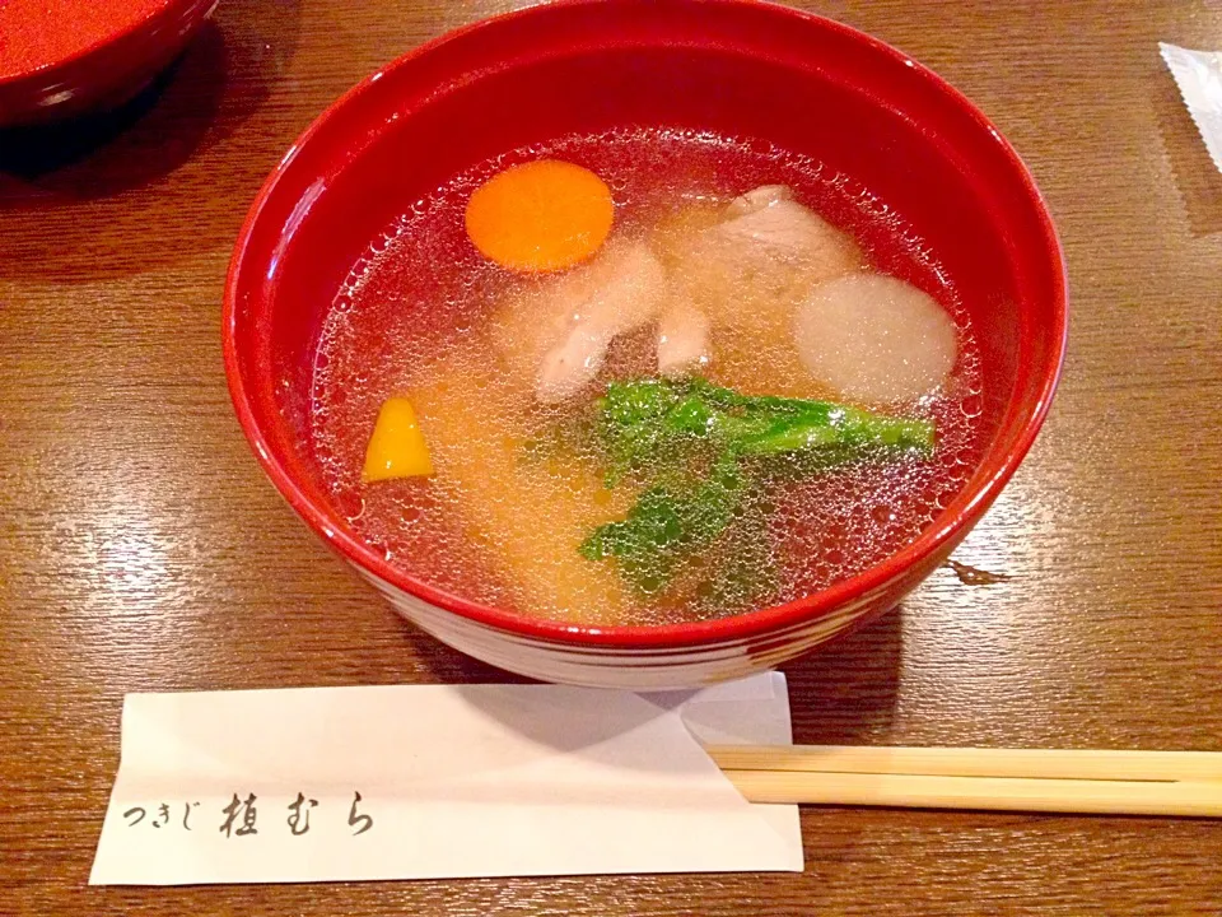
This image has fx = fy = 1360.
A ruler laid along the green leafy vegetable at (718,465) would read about 5 centimetres.
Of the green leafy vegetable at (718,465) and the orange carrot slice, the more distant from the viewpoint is the orange carrot slice.
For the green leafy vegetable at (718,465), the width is 3 centimetres.
